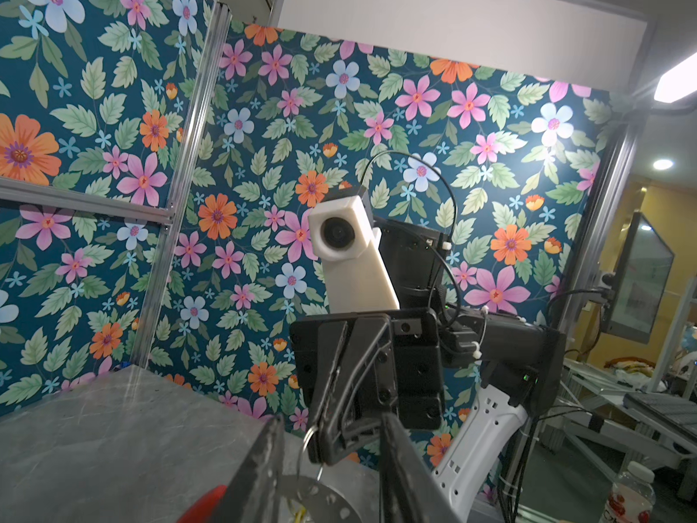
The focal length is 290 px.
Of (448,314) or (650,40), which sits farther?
(650,40)

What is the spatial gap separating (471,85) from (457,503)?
789 mm

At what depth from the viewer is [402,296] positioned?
26.7cm

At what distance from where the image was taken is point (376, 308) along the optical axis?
0.698ft

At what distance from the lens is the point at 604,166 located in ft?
2.250

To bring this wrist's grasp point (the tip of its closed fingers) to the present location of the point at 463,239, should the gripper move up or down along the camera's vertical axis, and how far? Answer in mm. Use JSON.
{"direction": "up", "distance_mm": 102}

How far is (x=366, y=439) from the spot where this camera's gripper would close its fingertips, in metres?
0.073

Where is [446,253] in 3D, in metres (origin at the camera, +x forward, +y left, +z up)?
(0.293, -0.095, 0.007)

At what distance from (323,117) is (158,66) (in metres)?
0.392

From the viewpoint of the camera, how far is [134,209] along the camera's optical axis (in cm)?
66.3

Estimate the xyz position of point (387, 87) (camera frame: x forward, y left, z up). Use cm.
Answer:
(74.5, -9.6, 40.8)

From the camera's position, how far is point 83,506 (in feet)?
1.349

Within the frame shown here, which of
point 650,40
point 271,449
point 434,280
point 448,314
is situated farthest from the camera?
point 650,40

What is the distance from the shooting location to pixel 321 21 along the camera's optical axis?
2.720 feet

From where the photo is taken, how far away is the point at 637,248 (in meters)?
0.558

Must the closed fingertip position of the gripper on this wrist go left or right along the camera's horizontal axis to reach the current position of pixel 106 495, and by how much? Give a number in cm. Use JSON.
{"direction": "left", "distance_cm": 37.6}

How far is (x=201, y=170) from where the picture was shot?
31.90 inches

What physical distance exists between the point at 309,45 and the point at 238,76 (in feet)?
0.681

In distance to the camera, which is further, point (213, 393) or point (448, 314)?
point (213, 393)

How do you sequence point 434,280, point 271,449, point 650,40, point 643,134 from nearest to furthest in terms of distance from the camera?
1. point 271,449
2. point 434,280
3. point 643,134
4. point 650,40

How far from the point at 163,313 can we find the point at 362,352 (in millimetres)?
867

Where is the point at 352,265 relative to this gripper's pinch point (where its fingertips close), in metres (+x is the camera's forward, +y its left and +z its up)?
(0.106, -0.008, 0.049)

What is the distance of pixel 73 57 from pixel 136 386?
2.154ft

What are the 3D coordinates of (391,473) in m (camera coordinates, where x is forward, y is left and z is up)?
(0.071, -0.010, -0.048)

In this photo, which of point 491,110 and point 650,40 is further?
point 650,40

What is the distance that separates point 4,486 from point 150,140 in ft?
2.136

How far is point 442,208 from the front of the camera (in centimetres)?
73.5
